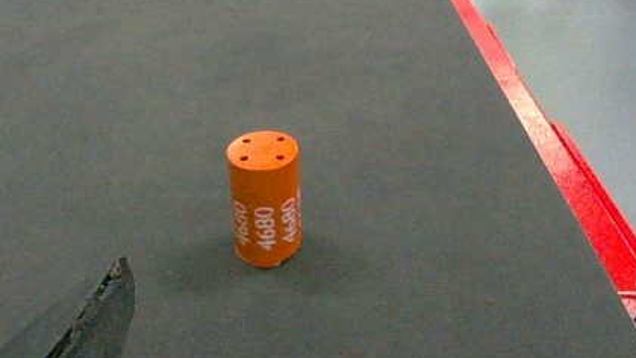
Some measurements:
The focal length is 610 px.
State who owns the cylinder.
Can't tell from the photo

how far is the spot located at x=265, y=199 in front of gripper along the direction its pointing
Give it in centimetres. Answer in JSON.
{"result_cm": 22.3}

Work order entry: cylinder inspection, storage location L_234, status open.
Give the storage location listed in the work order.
The storage location listed is L_234.

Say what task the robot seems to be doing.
Probably reaching to pick up a cylinder

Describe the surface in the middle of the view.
A flat, dark grey surface

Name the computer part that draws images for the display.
The graphics processor (GPU)

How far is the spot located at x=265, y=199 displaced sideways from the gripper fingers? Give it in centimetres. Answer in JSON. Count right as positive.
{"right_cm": -5.0}

